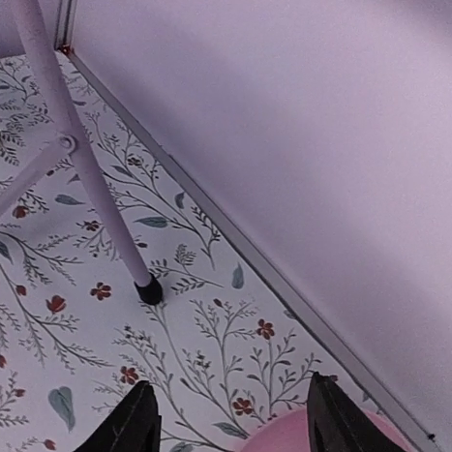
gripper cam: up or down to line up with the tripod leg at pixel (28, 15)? up
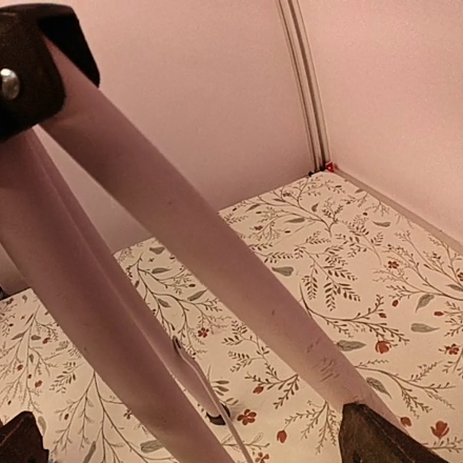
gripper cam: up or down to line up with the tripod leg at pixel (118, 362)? up
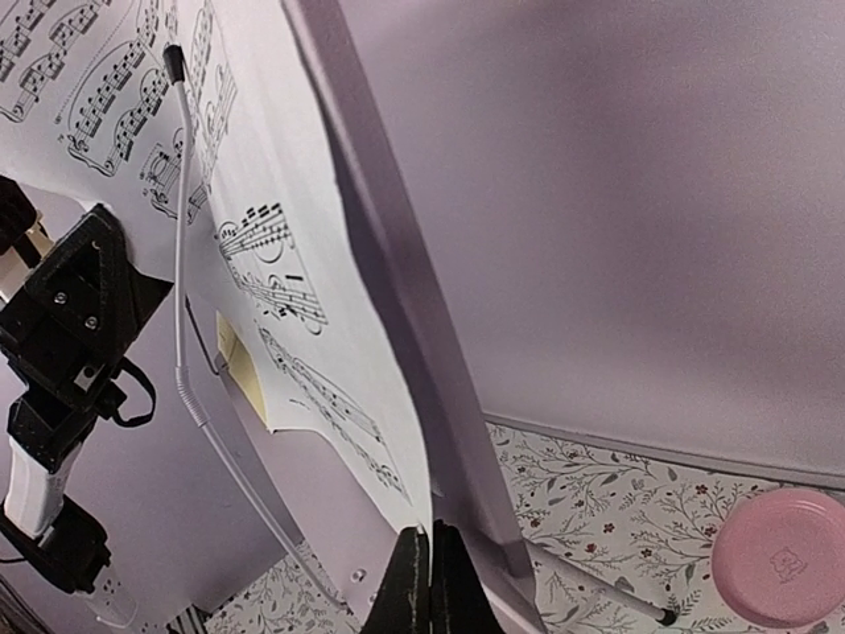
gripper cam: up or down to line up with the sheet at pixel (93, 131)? up
